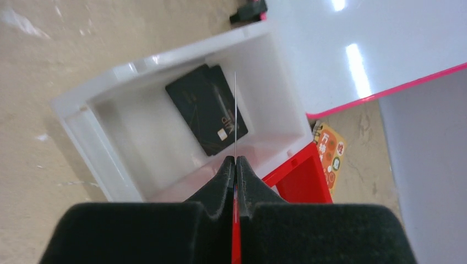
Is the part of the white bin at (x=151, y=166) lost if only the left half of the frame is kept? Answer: no
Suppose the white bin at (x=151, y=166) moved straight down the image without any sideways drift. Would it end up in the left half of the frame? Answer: yes
